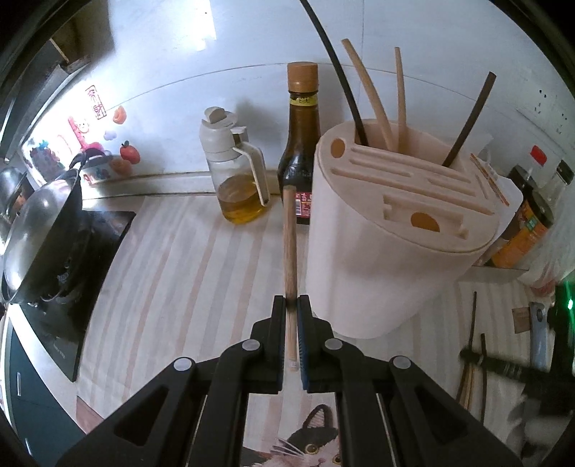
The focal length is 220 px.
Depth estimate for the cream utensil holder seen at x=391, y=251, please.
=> 10.4 cm
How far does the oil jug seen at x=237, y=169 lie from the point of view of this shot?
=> 26.9 cm
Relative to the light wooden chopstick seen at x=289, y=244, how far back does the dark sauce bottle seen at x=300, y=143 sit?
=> 10.3 cm
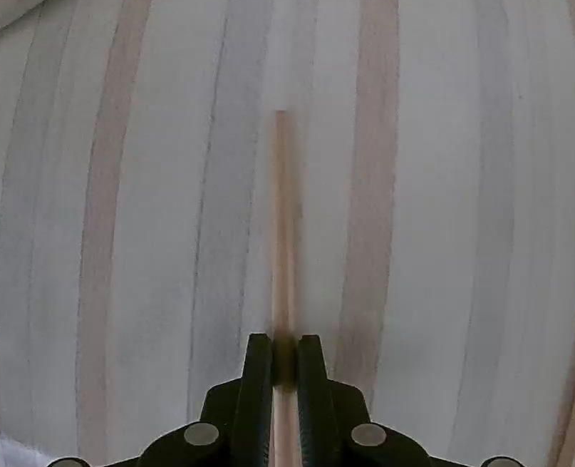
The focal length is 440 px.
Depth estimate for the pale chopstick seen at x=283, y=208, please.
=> 10.4 cm
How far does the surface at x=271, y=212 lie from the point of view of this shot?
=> 10.4 cm
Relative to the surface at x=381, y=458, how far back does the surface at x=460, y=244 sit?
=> 3.4 cm
